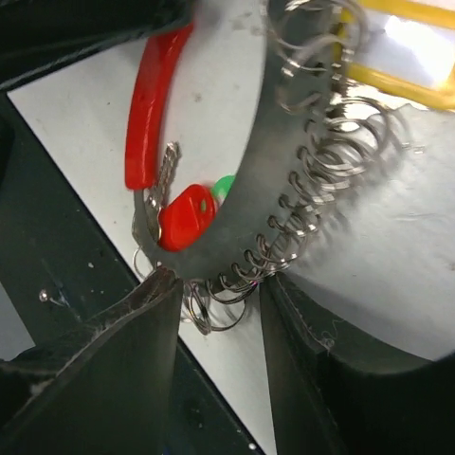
How far back from the lens is the yellow-tagged key at pixel (430, 57)? [cm]
10.6 centimeters
Left/right offset of the red-tagged key at pixel (188, 215) with respect to the end effector? [cm]
1.3 centimeters left
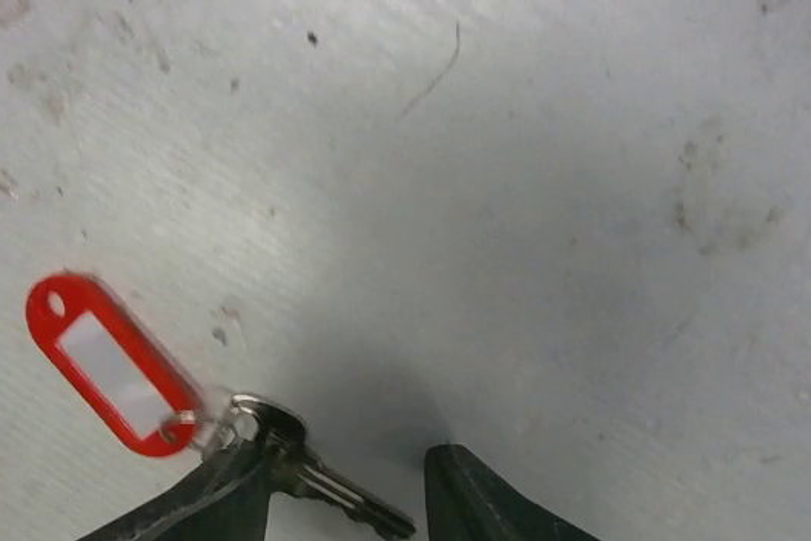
How far back from the lens is the silver key at pixel (261, 421)? [cm]
15.3 centimeters
Left/right offset of the silver key at pixel (261, 421) with respect to the end effector? [cm]
1.9 centimeters left
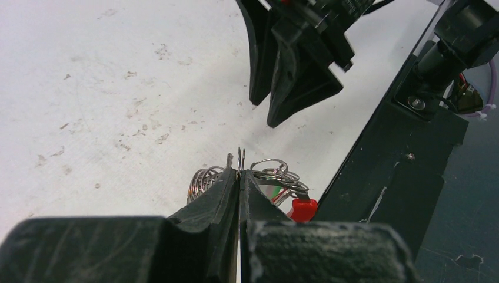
How far back from the lens is the red-tagged key at pixel (303, 207)? [cm]
18.5 centimeters
Left/right offset of the red-tagged key at pixel (303, 207) with respect to the end effector? [cm]
4.6 centimeters right
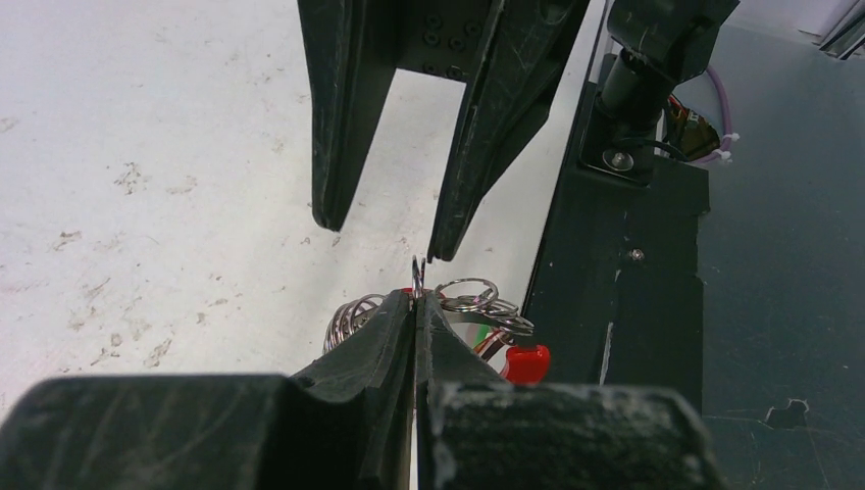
How far back from the lens is the red-tagged key at pixel (526, 361)? [cm]
17.8 centimeters
Left/right offset of the red-tagged key at pixel (526, 361) with respect to the end effector? [cm]
4.4 centimeters right
